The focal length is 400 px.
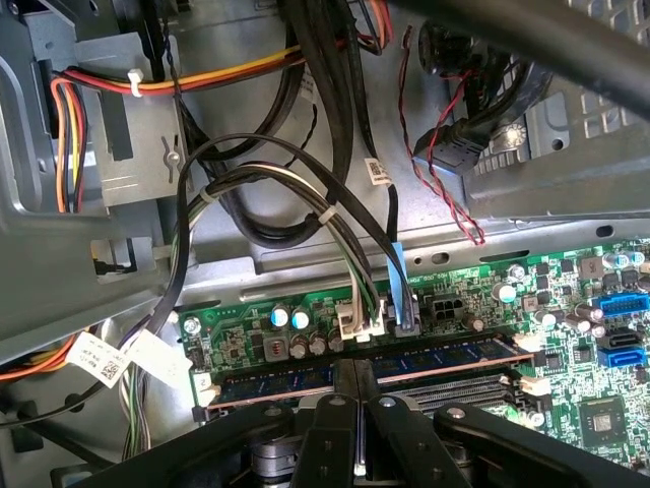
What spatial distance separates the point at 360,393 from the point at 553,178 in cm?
9.0

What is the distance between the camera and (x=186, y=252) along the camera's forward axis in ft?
0.49

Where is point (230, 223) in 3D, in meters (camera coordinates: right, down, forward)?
(-0.048, -0.013, 0.202)

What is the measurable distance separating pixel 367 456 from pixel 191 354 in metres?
0.11

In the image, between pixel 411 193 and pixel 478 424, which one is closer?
pixel 478 424

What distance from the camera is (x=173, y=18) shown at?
0.20m

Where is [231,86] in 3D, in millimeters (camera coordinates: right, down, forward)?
(-47, -80, 198)

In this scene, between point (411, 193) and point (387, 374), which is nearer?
point (387, 374)

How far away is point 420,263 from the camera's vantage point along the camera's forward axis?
201 mm

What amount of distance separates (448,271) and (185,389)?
14.4 centimetres

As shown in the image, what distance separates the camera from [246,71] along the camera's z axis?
0.14 m

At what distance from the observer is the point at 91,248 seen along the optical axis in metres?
0.13

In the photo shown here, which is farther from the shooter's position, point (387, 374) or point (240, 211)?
point (240, 211)

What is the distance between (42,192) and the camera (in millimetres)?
182

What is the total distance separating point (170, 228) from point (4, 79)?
9.2cm

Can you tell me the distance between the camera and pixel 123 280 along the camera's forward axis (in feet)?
0.49

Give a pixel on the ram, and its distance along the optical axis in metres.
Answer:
(437, 356), 0.180 metres

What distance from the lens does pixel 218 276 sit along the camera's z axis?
0.642 ft
